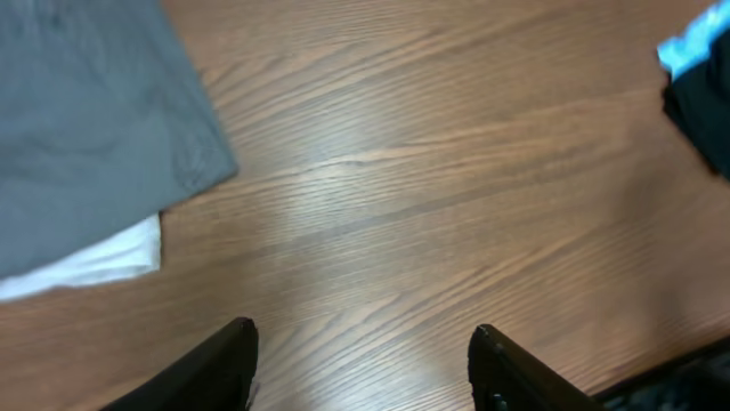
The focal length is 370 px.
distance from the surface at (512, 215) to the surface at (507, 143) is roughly 88 mm
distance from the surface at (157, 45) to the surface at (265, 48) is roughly 100 mm
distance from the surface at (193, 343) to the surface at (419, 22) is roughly 426 mm
